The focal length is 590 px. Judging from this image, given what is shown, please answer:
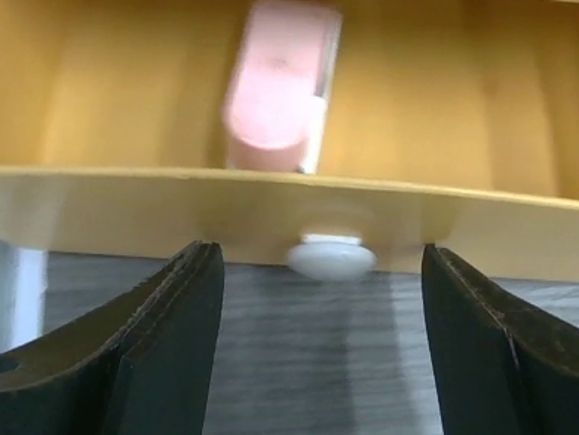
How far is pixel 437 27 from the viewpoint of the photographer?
208 millimetres

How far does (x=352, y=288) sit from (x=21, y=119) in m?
0.109

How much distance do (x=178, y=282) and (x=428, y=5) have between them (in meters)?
0.151

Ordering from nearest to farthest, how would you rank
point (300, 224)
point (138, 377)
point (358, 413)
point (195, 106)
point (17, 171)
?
1. point (138, 377)
2. point (17, 171)
3. point (300, 224)
4. point (358, 413)
5. point (195, 106)

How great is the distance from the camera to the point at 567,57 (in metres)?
0.202

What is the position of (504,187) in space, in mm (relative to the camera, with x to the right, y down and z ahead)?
(71, -10, 189)

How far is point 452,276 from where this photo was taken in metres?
0.116

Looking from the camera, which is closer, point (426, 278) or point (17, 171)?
point (17, 171)

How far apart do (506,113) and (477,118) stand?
11mm

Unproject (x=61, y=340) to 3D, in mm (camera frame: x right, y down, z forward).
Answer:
(-33, 18, 89)

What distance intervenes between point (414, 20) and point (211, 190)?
127 millimetres

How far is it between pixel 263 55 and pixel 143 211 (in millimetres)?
55

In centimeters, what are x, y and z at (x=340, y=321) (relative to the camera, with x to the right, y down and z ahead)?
(1.6, 3.2, 18.1)

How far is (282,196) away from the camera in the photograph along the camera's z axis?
122 millimetres

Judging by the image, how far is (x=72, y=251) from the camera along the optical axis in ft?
0.592

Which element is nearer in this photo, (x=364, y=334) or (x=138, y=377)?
(x=138, y=377)

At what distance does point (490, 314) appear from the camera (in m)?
0.095

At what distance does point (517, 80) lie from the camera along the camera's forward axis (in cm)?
20.1

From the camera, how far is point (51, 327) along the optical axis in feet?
0.594

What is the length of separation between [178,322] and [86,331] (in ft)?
0.061

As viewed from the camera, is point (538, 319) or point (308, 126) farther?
point (308, 126)

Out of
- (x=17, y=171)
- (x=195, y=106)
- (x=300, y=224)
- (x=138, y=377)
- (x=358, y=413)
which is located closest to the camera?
(x=138, y=377)

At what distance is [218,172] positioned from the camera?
0.113 meters
